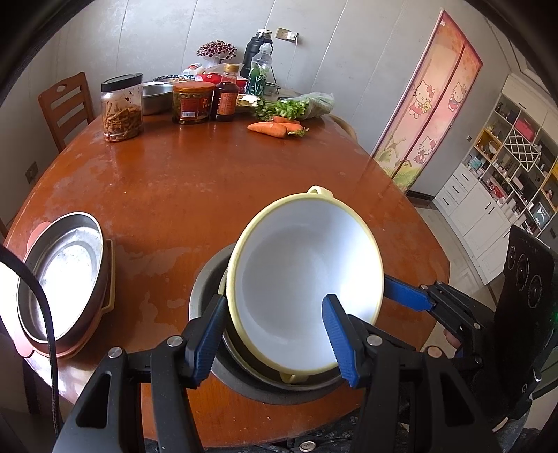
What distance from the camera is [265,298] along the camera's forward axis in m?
0.142

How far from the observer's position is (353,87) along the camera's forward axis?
3.559 ft

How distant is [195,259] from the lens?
214mm

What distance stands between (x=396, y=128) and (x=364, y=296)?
1868mm

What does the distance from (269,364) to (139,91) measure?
48.8 centimetres

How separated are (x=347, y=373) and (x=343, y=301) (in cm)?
9.0

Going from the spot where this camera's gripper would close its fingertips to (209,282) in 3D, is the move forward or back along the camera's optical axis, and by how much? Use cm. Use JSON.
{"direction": "forward", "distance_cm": 2.5}

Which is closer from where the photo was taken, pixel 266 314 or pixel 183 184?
pixel 266 314

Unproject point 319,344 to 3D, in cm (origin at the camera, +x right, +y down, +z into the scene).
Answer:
(2.9, 6.9, 13.4)

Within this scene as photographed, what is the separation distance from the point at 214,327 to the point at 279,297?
64 millimetres

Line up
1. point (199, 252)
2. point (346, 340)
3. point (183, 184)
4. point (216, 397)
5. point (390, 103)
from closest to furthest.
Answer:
point (346, 340) < point (216, 397) < point (199, 252) < point (183, 184) < point (390, 103)

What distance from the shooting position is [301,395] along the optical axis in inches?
4.65

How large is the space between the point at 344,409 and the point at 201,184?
329 millimetres

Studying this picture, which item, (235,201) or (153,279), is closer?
(153,279)

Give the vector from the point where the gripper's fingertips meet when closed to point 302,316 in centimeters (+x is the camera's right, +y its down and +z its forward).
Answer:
(1.9, 1.9, 1.8)

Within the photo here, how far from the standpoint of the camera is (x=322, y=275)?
0.541ft

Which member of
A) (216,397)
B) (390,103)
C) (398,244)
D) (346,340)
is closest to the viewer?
(346,340)

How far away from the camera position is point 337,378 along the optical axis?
126 millimetres

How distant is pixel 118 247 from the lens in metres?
0.192

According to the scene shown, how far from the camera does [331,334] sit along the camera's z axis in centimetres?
9.8

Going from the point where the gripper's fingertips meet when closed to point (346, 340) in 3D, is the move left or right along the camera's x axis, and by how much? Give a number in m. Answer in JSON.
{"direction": "right", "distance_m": 0.029}

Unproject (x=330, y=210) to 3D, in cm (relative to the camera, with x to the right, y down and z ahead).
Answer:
(3.7, -2.2, 14.4)

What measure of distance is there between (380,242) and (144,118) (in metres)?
0.599

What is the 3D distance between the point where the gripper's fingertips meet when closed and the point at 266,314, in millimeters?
16

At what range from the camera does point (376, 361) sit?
6.4cm

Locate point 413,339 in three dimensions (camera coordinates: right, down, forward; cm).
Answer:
(17.9, 12.5, 21.7)
